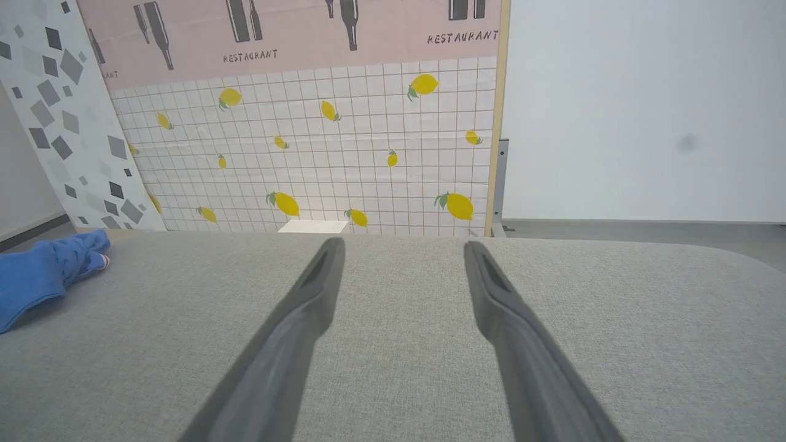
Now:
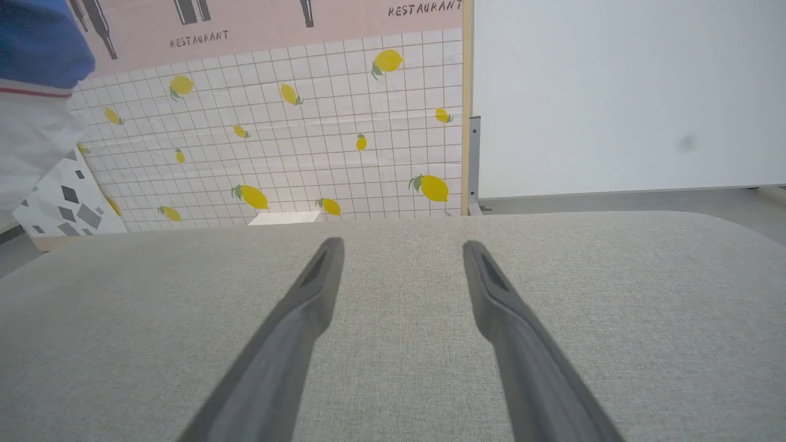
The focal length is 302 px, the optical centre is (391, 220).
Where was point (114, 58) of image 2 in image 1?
[171, 68]
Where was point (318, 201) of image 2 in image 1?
[346, 212]
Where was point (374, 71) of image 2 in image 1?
[410, 93]
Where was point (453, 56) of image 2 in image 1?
[486, 82]
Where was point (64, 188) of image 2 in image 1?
[111, 183]
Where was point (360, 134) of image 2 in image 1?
[392, 151]
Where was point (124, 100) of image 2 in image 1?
[176, 108]
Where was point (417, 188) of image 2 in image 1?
[443, 205]
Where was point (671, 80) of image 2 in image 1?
[703, 113]
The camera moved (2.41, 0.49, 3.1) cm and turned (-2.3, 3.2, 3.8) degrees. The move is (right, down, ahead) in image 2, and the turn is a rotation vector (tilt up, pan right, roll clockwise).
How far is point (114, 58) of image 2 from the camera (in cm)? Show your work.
Same point in image 1: (171, 68)
Lens distortion: too large to triangulate
Depth ≈ 77.7 cm
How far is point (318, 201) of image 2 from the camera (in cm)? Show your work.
Same point in image 1: (346, 212)
Lens distortion: small
With the camera's turn undone = (346, 212) rotated by (2.3, -3.2, -3.8) degrees = (328, 203)
Shift in x = 328 - 318 = 10 px
Pixels from centre = 328 - 391 = -63 px
Depth = (focal length · move right - pixels from centre · move ahead) / shift = (302 · 2.41 - (-63) · 3.1) / 10 = (727.82 - (-195.3)) / 10 = 923.12 / 10 = 92.3 cm
